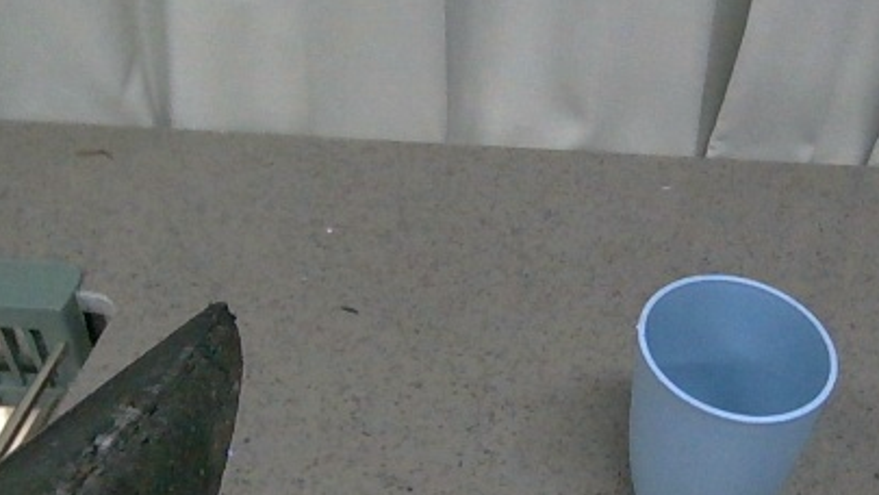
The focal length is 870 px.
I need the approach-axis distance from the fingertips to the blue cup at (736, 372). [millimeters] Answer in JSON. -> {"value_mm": 218}
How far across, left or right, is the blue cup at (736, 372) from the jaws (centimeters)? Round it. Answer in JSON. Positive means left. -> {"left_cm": -9}
